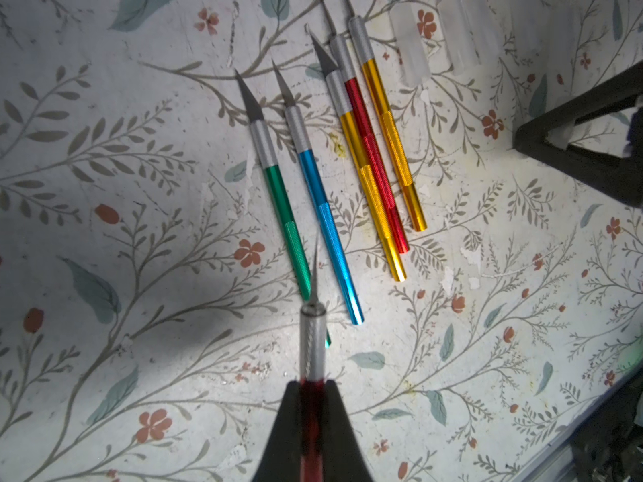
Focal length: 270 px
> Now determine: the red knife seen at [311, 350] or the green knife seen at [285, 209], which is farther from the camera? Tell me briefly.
The green knife is the more distant one.
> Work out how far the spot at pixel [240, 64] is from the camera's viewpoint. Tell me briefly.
The spot at pixel [240, 64] sits about 12.7 cm away.
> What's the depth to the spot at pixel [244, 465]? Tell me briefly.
The camera is 14.0 cm from the spot at pixel [244, 465].
